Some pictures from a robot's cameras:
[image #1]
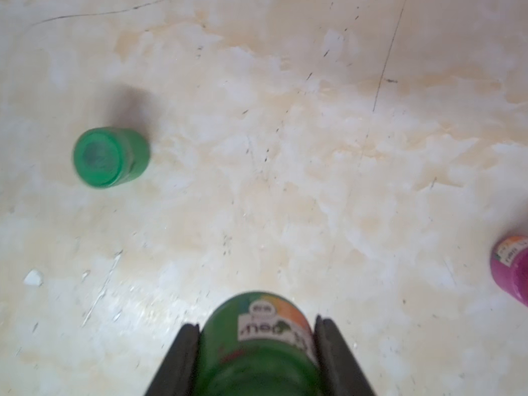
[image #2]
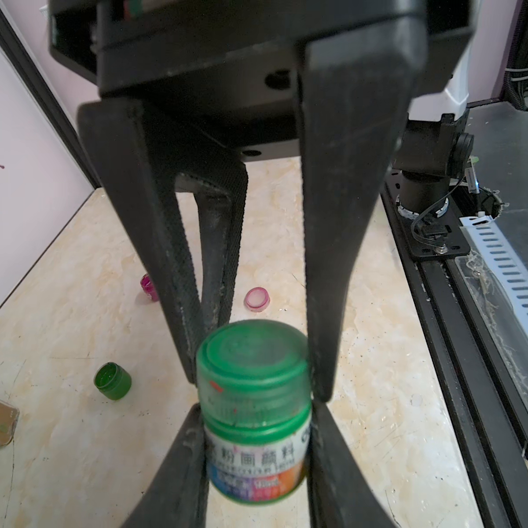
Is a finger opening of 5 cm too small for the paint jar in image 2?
no

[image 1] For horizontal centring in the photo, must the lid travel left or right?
right

